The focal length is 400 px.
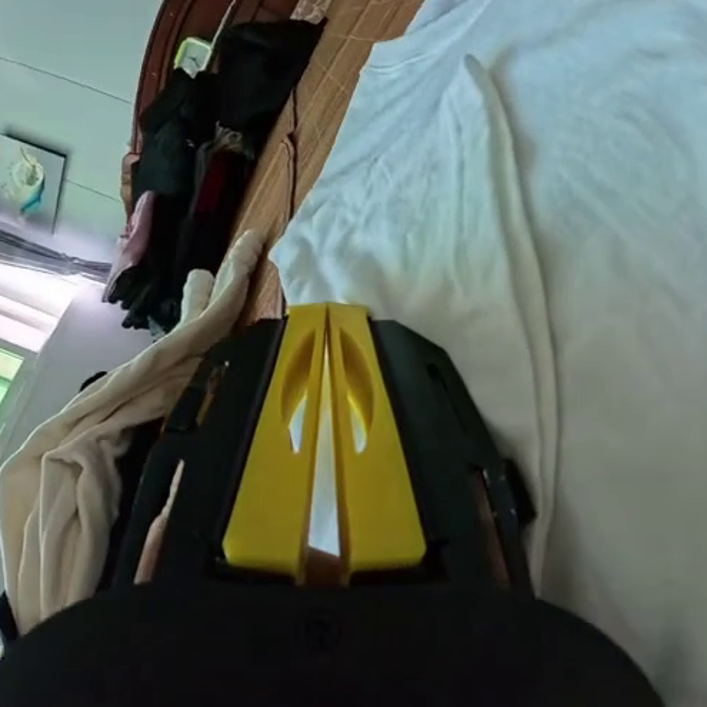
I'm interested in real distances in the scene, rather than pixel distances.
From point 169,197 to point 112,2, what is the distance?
1621mm

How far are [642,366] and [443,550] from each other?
0.193ft

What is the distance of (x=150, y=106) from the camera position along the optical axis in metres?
1.455

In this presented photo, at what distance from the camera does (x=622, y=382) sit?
3.22 inches

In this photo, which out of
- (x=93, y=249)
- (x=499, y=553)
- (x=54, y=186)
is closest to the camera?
(x=499, y=553)

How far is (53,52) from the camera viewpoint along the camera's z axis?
158.1 cm

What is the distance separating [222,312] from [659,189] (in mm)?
519

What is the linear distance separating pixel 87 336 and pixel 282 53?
2493 millimetres

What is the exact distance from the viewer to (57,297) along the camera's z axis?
2.797 metres

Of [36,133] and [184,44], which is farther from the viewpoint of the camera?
[36,133]

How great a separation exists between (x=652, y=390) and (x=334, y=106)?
55.2 cm

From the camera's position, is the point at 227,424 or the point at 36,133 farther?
the point at 36,133

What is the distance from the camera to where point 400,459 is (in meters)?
0.080

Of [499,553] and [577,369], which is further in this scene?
[577,369]

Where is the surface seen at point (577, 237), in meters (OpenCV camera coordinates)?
(0.064, -0.031, 0.102)

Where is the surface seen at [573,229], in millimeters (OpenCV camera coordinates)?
(64, -34, 104)

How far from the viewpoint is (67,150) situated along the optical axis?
2.099 m

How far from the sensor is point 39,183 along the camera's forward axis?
7.168 feet

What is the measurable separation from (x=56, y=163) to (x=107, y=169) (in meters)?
0.399

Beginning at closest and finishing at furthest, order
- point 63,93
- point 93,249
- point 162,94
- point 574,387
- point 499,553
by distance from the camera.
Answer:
point 499,553
point 574,387
point 162,94
point 63,93
point 93,249

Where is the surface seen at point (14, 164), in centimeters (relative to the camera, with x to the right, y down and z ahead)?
(-241.2, -130.5, 202.5)

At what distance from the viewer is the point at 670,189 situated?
0.254ft

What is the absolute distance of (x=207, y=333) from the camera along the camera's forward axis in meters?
0.537
